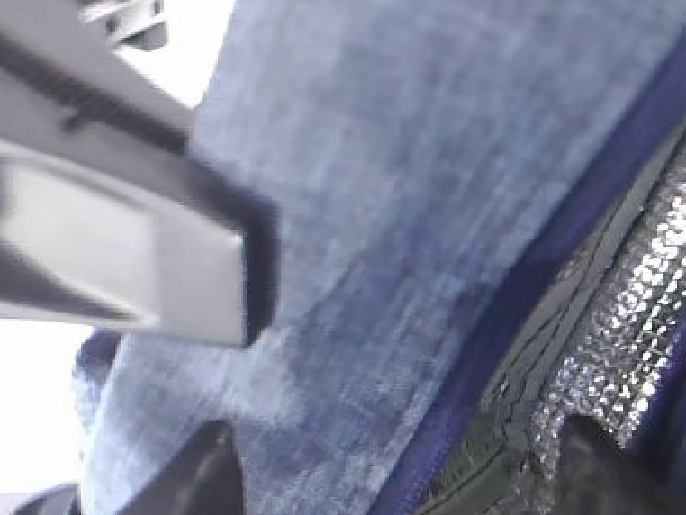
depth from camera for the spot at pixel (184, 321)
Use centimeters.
It's 12.1cm away.
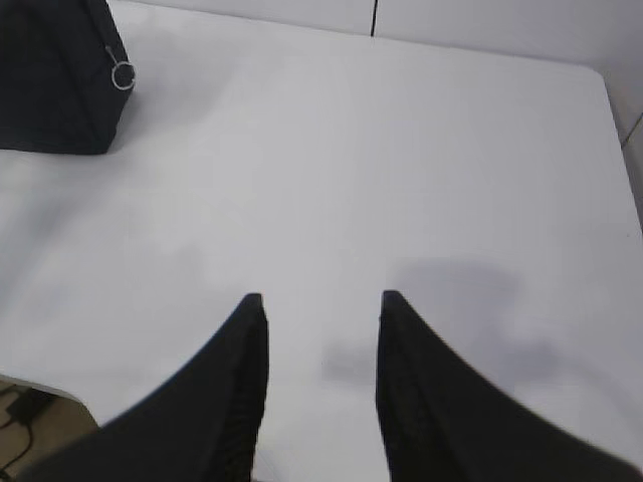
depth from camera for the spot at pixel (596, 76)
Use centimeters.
It's 63.0cm away.
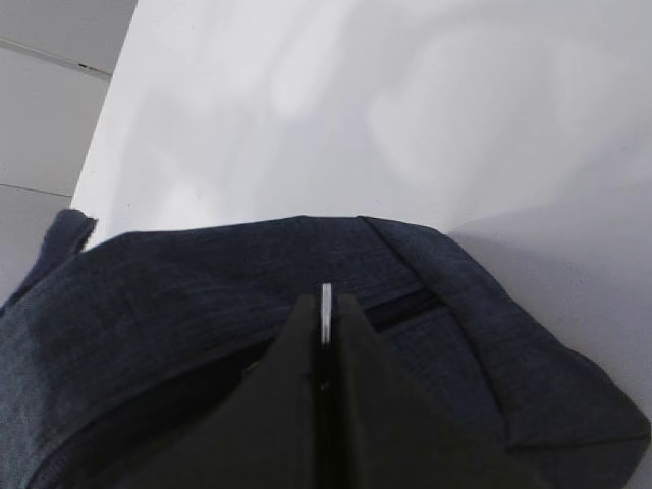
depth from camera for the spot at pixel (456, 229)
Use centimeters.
It's 25.6cm away.
